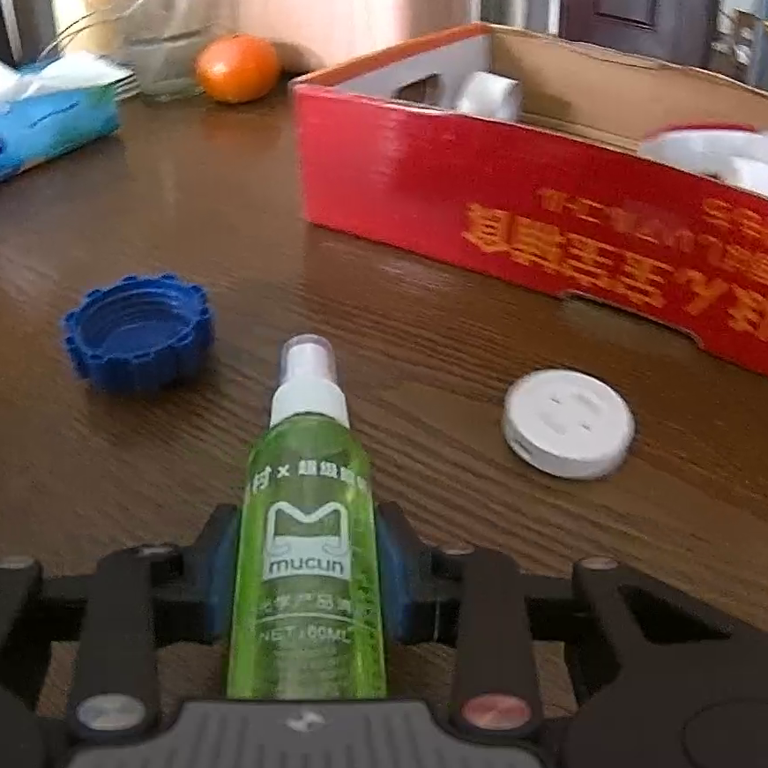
**Question:** For this image, determine the depth of the red cardboard box.
[a] 489 mm
[b] 1019 mm
[c] 234 mm
**Answer:** [c]

**Question:** Please give distance of the green spray bottle @ 307,622 from the red cardboard box @ 548,204.
[a] 46 mm
[b] 117 mm
[c] 188 mm
[d] 73 mm
**Answer:** [c]

**Question:** Give me the width of the blue cap, please.
[a] 51 mm
[b] 94 mm
**Answer:** [a]

**Question:** Tell me which of the blue cap and the green spray bottle sits nearer to the lens.
[a] the blue cap
[b] the green spray bottle
**Answer:** [b]

